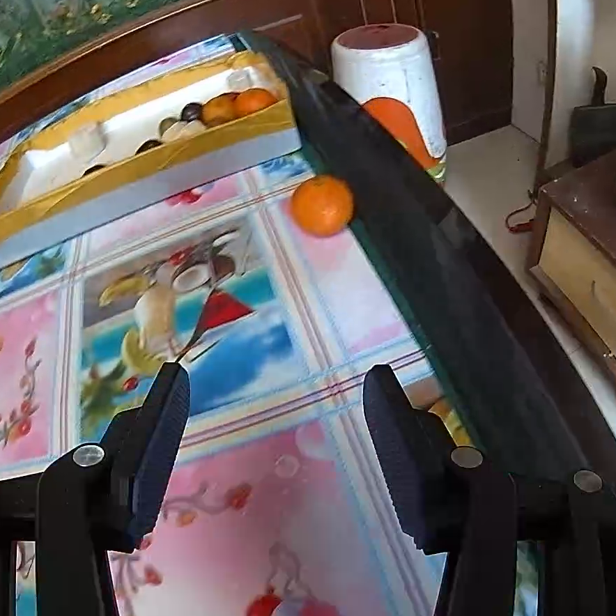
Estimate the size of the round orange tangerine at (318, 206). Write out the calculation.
Real size ≈ 3.6 cm
Edge pixels: (290, 206), (353, 206)
Size in the image = 353 − 290 = 63 px
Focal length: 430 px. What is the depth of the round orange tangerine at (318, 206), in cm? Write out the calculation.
Depth = focal length × real size ÷ size in the image = 430 × 3.6 ÷ 63 = 24.6 cm
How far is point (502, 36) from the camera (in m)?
1.188
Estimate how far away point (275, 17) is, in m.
1.136
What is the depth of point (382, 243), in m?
0.231
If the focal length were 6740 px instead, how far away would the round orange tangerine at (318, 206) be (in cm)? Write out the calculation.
Depth = focal length × real size ÷ size in the image = 6740 × 3.6 ÷ 63 = 385.1 cm
